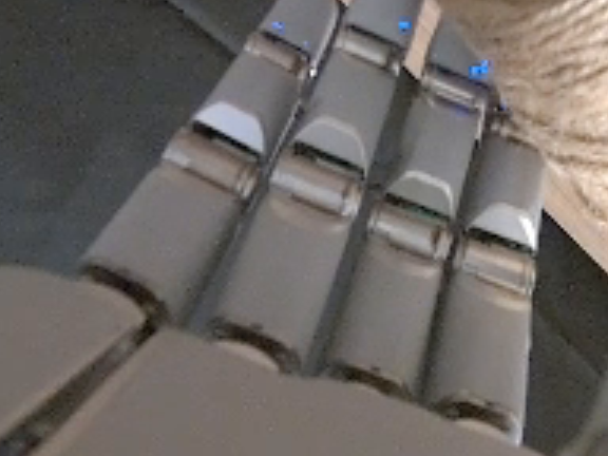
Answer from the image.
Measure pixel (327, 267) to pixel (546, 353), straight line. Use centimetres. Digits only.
52.9
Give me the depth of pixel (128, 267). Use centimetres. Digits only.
9.8
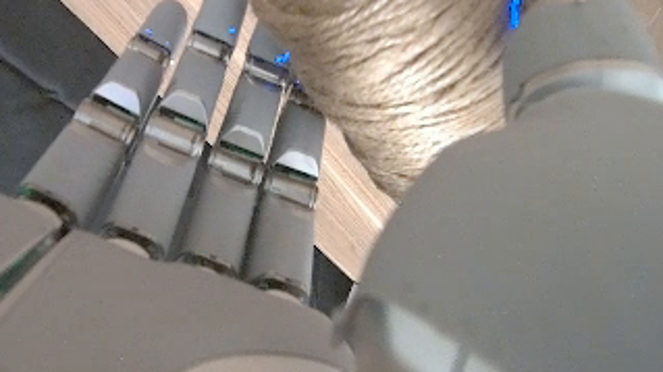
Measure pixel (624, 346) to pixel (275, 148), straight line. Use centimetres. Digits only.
9.6
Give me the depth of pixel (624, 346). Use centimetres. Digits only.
4.7
